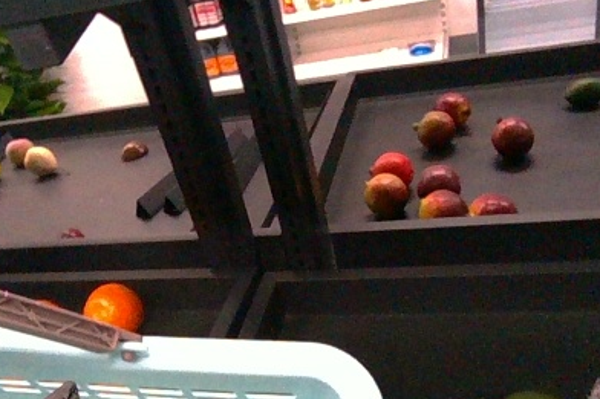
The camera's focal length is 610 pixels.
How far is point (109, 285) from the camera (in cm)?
101.2
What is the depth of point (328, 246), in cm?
92.4
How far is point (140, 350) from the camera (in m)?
0.305
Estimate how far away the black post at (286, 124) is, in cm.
80.5
